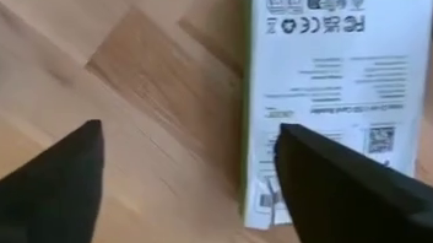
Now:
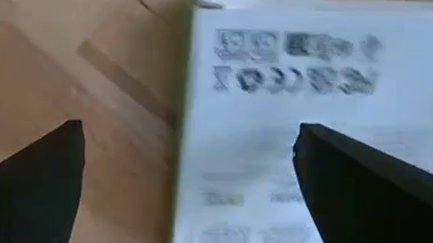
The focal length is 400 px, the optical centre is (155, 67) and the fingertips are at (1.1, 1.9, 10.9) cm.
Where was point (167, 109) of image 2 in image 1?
[236, 63]
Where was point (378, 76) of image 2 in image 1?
[366, 19]
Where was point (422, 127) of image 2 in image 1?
[401, 54]
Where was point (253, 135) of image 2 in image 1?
[294, 62]
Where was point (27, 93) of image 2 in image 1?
[146, 55]
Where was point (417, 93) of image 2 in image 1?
[391, 29]
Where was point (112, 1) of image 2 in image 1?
out of view
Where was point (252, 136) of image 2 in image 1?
[293, 63]
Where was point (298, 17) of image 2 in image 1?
out of view
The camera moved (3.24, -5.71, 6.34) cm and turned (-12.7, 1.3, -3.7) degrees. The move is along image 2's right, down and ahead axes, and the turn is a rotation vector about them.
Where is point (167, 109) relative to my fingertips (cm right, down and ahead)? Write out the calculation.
Match in image 1: (236, 63)
Lens distortion: small
Corrected for the turn = (236, 63) rotated by (12.7, -1.3, 3.7) degrees = (232, -22)
Parallax in y = -22 - 109 = -131 px
Pixels from centre = -22 - 67 = -89 px
Depth = (focal length * move down - pixels from centre * move ahead) / parallax = (400 * (-5.71) - (-89) * 6.34) / (-131) = (-2284 - (-564.26)) / (-131) = -1719.74 / (-131) = 13.1 cm
Right of the camera = (x - centre x) * depth / focal length = (167 - 155) * 13.1 / 400 = 0.4 cm
Down from the camera = (y - centre y) * depth / focal length = (109 - 67) * 13.1 / 400 = 1.4 cm
Offset = (right, down, depth) - fingertips = (0.4, 1.4, 13.1) - (1.1, 1.9, 10.9) = (-0.7, -0.5, 2.2) cm
If I closed now, would that point be between the fingertips? no
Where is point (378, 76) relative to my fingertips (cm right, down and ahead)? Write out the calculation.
Match in image 1: (366, 19)
Lens distortion: small
Corrected for the turn = (366, 19) rotated by (12.7, -1.3, 3.7) degrees = (370, -59)
Parallax in y = -59 - 76 = -135 px
Pixels from centre = -59 - 67 = -126 px
Depth = (focal length * move down - pixels from centre * move ahead) / parallax = (400 * (-5.71) - (-126) * 6.34) / (-135) = (-2284 - (-798.84)) / (-135) = -1485.16 / (-135) = 11.0 cm
Right of the camera = (x - centre x) * depth / focal length = (378 - 155) * 11.0 / 400 = 6.1 cm
Down from the camera = (y - centre y) * depth / focal length = (76 - 67) * 11.0 / 400 = 0.2 cm
Offset = (right, down, depth) - fingertips = (6.1, 0.2, 11.0) - (1.1, 1.9, 10.9) = (5.0, -1.7, 0.1) cm
If I closed now, would that point be between the fingertips? no
